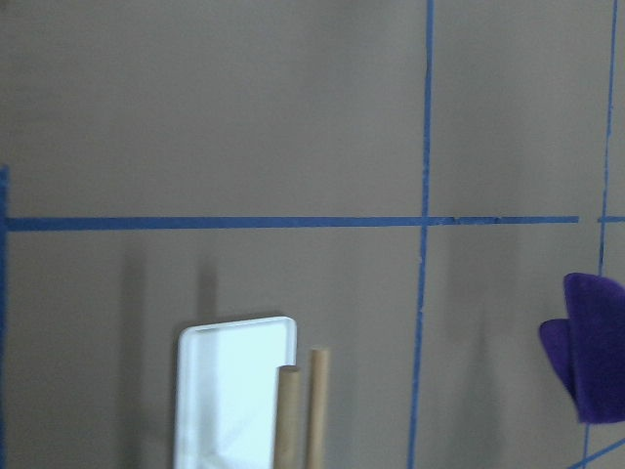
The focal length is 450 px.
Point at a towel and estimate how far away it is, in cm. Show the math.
Pixel: (584, 344)
Opposite edges: (582, 274), (582, 421)
Size in pixels = 421 − 274 = 147 px
Physical size ≈ 15.8 cm
Distance from the camera = focal length × physical size / size in pixels = 450 × 15.8 / 147 = 48.4 cm
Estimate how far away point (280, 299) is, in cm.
42.9
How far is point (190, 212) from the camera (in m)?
0.380
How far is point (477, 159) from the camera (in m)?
0.561
